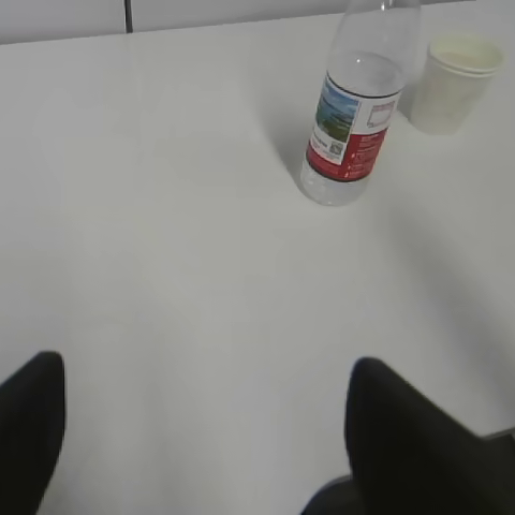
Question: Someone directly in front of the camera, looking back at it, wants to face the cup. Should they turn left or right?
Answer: Left

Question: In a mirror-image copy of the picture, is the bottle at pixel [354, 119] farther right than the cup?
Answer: Yes

